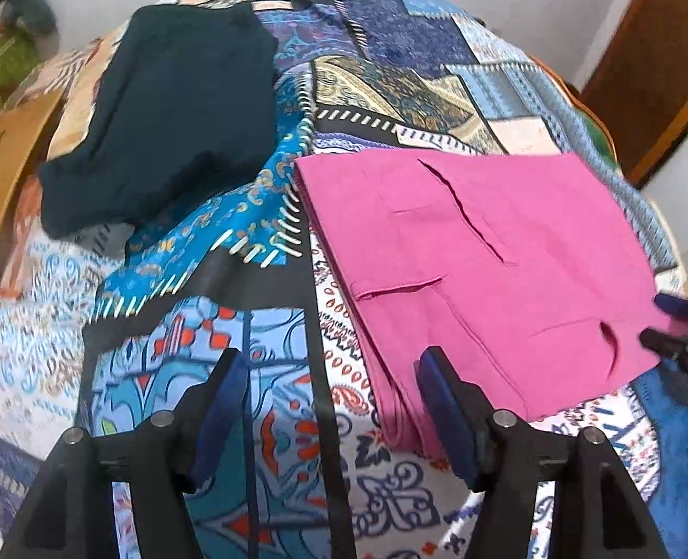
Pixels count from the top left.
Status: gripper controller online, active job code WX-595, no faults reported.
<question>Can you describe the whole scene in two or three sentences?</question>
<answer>A pink piece of clothing and a dark teal one lie on a surface covered with a colourful patchwork-patterned cloth. Black gripper fingers reach in from the bottom and right edges of the view. Part of a brown wooden-looking surface shows in the top right corner.</answer>
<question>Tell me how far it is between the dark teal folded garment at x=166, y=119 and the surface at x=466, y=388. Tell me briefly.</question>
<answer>Close to 11.7 inches.</answer>
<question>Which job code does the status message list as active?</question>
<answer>The active job code is WX-595.</answer>
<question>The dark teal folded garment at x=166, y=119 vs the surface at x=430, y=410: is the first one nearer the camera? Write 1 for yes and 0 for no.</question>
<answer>0</answer>
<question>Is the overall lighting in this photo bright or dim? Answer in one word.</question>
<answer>Bright</answer>
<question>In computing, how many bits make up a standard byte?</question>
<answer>Eight bits</answer>
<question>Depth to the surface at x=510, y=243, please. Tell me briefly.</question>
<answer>The camera is 7.7 inches from the surface at x=510, y=243.</answer>
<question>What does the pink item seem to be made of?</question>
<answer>It seems to be made of woven fabric.</answer>
